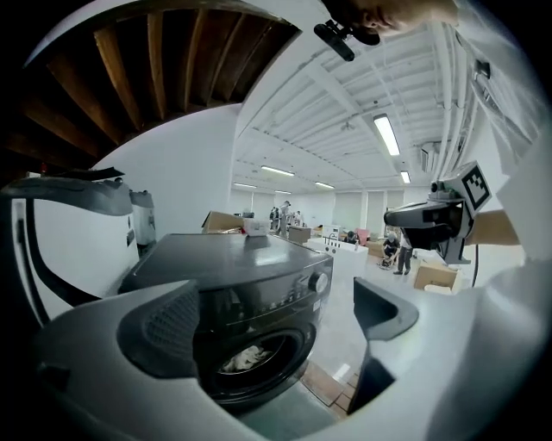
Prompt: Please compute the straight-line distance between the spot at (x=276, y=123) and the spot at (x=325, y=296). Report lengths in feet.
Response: 8.3 feet

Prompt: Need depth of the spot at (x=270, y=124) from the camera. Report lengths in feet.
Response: 6.6 feet

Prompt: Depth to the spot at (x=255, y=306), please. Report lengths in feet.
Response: 0.8 feet

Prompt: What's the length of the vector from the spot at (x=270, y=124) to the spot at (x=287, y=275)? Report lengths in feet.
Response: 8.3 feet

